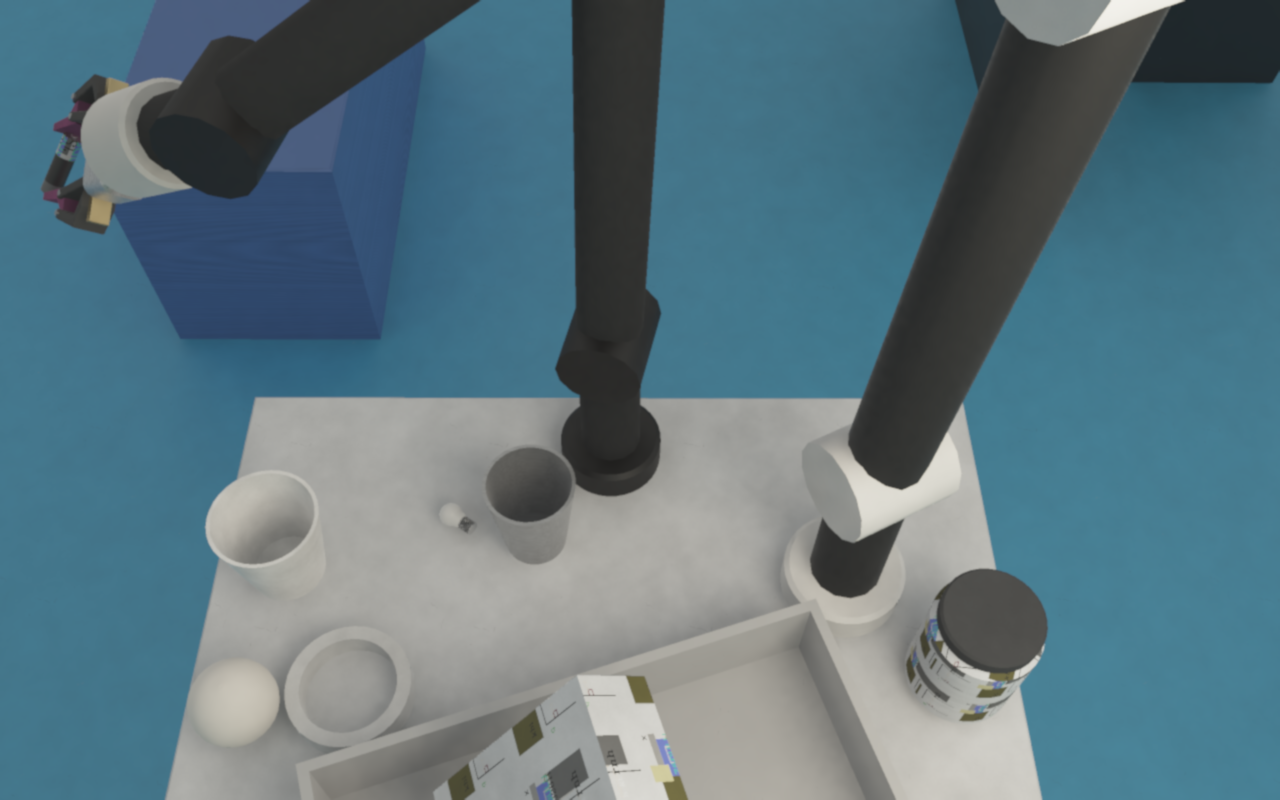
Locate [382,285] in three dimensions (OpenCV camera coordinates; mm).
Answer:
(-486, -216, 2156)

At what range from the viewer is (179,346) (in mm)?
2131

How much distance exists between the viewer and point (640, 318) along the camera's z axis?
33.64 inches

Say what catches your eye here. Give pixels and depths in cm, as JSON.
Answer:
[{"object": "jar", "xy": [976, 645], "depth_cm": 81.6}, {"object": "bulb", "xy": [457, 518], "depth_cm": 98.4}]

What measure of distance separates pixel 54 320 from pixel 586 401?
5.351ft

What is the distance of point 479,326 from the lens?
2166 mm

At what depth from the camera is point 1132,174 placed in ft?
7.923

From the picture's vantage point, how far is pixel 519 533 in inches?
35.96

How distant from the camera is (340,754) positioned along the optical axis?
2.657 ft

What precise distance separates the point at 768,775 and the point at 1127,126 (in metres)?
2.087

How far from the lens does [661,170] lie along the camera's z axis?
240.6 cm

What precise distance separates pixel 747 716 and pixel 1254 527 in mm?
1414

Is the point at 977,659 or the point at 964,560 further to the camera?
the point at 964,560

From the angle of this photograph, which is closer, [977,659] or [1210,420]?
[977,659]

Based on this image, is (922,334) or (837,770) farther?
(837,770)

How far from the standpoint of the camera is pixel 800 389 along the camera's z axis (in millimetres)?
2091

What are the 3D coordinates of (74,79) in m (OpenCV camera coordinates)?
(-1.261, -0.715, 2.547)

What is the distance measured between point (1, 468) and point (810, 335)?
1.461m
